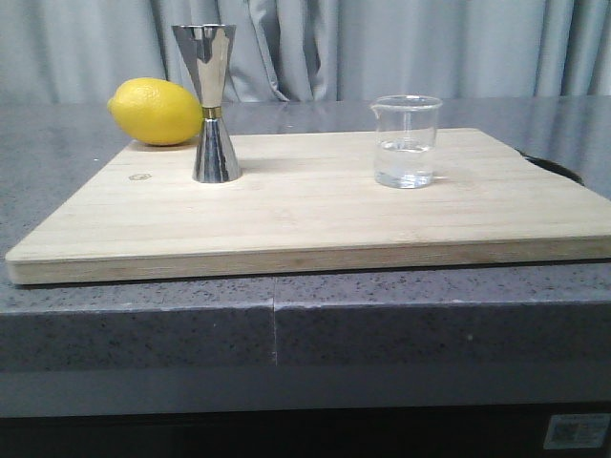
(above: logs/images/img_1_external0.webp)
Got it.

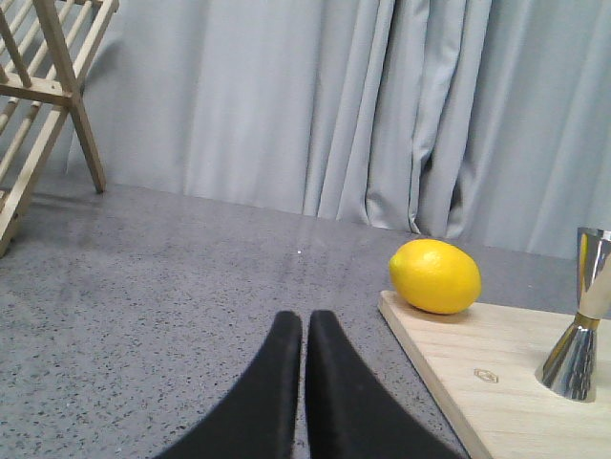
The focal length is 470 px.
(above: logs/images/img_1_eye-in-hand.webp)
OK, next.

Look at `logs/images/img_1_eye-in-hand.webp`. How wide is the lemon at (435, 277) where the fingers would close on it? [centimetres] 8.5
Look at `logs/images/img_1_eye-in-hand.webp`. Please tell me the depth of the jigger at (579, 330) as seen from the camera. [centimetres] 33.6
